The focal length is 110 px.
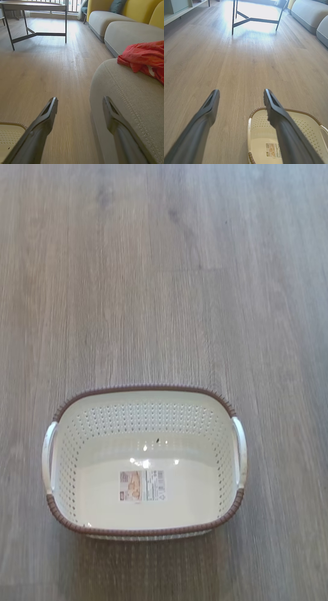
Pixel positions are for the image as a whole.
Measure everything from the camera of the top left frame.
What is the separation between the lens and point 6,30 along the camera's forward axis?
1.95 metres

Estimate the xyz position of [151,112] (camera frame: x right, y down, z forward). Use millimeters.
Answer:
(155, 68, 253)

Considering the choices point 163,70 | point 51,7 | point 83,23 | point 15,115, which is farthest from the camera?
point 83,23

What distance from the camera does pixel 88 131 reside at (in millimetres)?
584

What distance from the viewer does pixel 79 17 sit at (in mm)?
3215

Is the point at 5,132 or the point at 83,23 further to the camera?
the point at 83,23

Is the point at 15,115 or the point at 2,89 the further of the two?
the point at 2,89

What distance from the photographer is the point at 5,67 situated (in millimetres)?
1007

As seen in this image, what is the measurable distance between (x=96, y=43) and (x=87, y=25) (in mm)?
1311

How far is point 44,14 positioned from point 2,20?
110.5 cm

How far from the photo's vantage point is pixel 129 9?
1945 mm

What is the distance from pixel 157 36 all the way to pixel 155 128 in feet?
2.92

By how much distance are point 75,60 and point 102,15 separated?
106.1 cm

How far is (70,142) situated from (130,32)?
1007 mm

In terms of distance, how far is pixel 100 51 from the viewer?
4.817 ft

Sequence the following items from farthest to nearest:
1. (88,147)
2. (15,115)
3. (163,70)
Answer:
(15,115)
(88,147)
(163,70)

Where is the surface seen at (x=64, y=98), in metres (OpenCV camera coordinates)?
(-0.116, 0.109, 0.759)

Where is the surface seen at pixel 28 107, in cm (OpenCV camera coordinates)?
(-32.2, 15.7, 66.8)

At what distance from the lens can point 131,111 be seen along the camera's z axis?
274 millimetres

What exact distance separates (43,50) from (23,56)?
266 millimetres

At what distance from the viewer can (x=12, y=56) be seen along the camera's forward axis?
46.34 inches

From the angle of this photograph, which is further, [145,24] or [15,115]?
[145,24]

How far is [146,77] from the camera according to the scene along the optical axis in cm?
34.8
